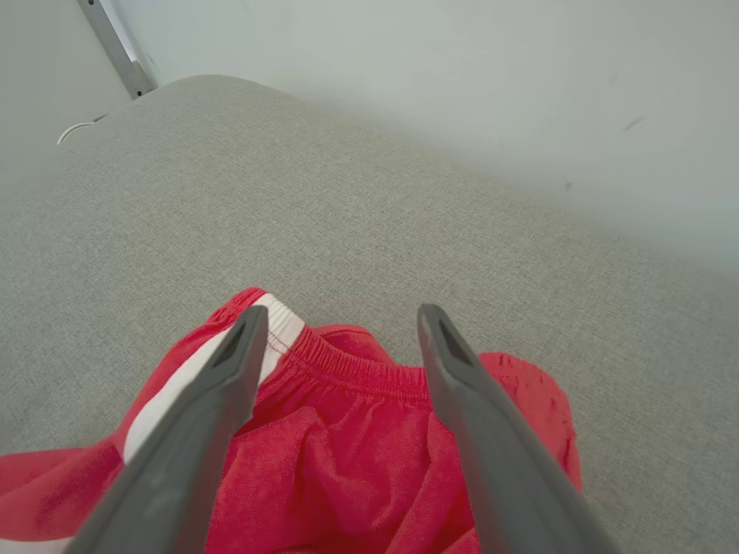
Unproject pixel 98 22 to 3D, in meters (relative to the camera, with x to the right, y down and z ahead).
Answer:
(-0.609, -0.575, 0.801)

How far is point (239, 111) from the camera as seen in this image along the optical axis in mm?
398

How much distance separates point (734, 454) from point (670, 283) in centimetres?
11.0

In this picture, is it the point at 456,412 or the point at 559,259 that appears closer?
the point at 456,412

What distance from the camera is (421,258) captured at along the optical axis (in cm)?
25.7

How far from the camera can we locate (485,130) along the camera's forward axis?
456 millimetres

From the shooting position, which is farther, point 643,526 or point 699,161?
point 699,161

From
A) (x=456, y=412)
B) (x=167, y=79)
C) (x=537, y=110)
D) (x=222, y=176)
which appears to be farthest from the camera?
(x=167, y=79)

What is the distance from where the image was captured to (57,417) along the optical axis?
21.3cm

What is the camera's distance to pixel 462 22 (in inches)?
15.23

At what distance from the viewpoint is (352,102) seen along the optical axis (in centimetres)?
56.2

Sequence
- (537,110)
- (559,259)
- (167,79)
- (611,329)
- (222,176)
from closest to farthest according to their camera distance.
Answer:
(611,329) → (559,259) → (222,176) → (537,110) → (167,79)

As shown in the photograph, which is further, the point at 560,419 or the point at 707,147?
the point at 707,147

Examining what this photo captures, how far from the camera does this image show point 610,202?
41.8 cm

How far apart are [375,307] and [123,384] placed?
6.17 inches

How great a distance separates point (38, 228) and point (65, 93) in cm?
75.5

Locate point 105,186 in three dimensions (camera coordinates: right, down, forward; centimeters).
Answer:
(-24.1, -8.3, 33.3)

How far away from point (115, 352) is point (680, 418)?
1.055ft

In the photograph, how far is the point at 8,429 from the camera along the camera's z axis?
0.215 metres

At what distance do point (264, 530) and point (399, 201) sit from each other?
228mm

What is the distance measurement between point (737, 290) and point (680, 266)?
36mm

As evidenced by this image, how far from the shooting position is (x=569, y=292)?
0.796ft

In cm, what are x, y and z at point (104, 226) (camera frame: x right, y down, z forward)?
(-21.6, -4.1, 29.8)
